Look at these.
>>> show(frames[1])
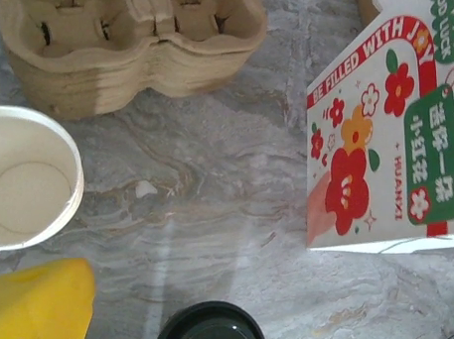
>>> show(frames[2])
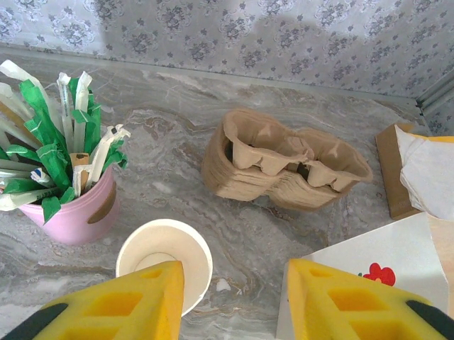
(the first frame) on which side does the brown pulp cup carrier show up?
left

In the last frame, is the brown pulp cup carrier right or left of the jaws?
right

